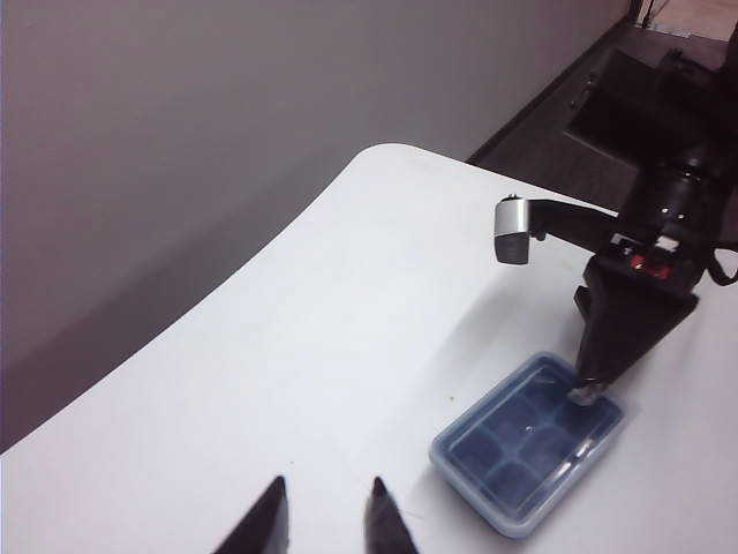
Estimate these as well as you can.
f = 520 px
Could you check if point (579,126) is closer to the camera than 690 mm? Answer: Yes.
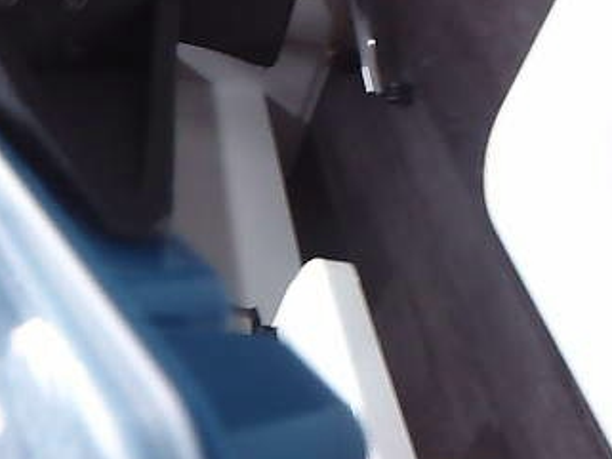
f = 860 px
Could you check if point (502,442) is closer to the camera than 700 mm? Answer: No.
